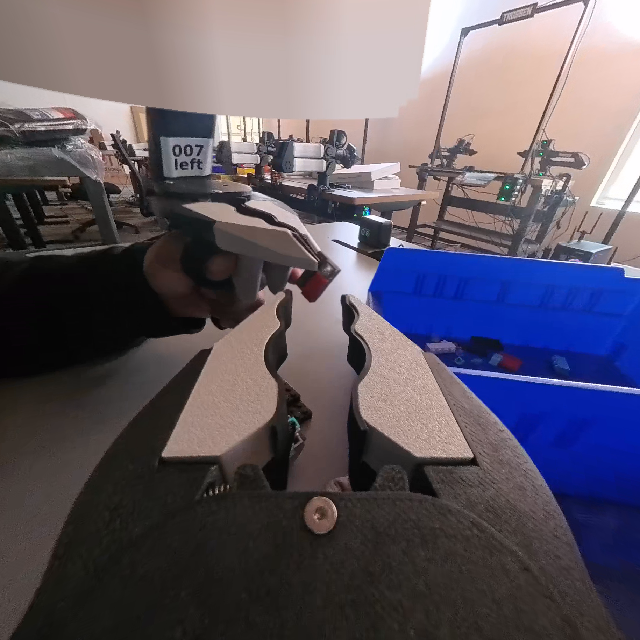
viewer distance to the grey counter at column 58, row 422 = 0.22 m.
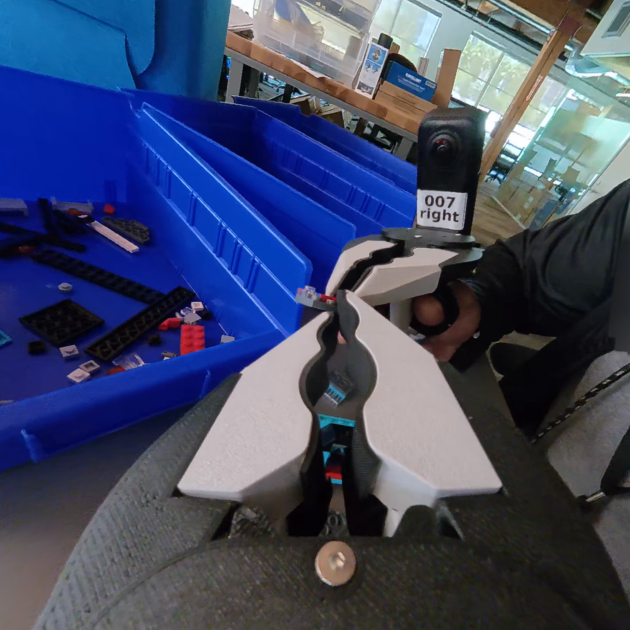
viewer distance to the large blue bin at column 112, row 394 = 0.16 m.
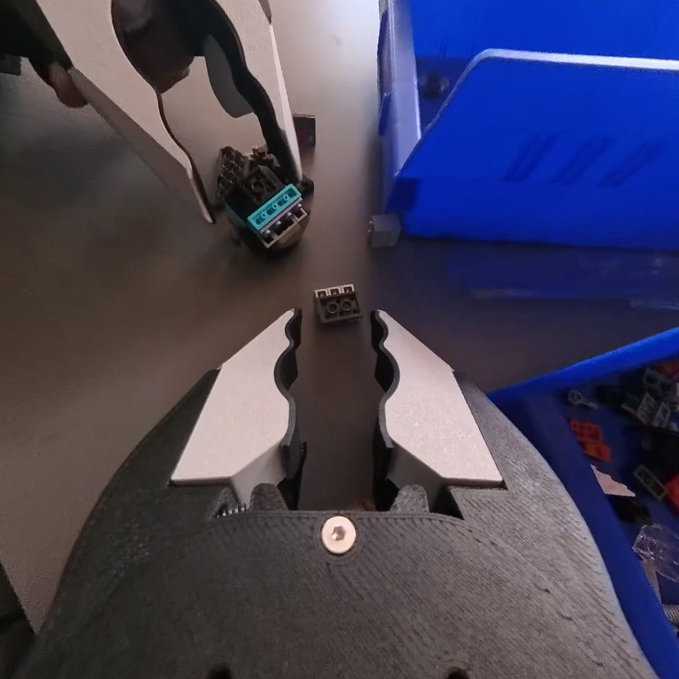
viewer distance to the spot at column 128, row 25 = 0.14 m.
